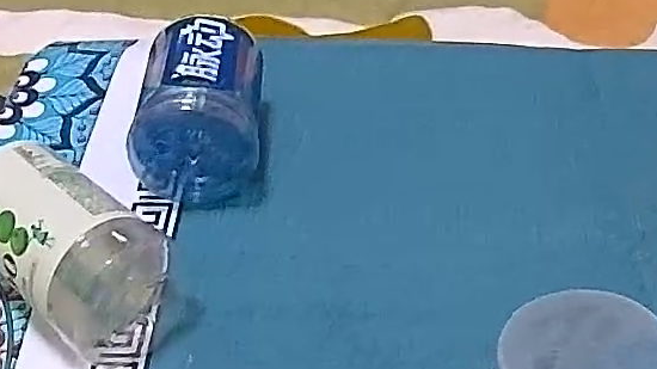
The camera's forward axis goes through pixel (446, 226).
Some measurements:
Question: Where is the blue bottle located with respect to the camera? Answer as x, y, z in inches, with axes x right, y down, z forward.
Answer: (-4.2, -2.3, 16.4)

